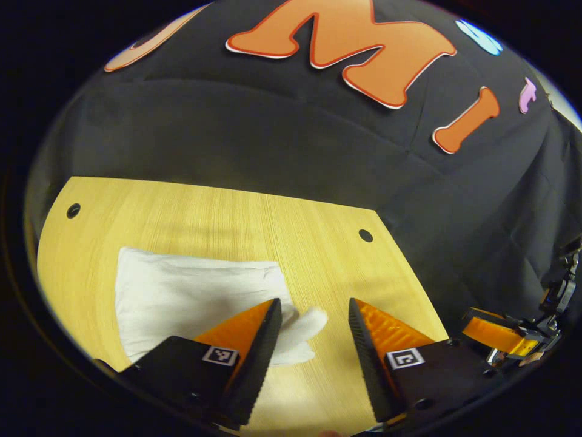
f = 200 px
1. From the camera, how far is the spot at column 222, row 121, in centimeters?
34.4 cm
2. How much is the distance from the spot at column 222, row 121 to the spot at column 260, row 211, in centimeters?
29.2 cm
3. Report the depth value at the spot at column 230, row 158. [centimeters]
43.8 cm
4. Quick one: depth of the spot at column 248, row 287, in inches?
13.1 in
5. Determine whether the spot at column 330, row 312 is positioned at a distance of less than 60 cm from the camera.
yes
